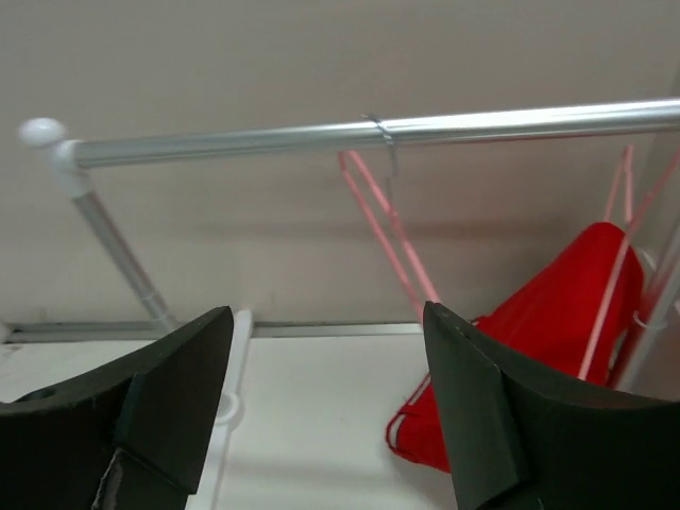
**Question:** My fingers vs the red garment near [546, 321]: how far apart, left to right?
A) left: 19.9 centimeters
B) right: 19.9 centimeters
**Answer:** B) right: 19.9 centimeters

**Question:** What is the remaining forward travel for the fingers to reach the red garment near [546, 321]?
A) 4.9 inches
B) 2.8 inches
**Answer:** A) 4.9 inches

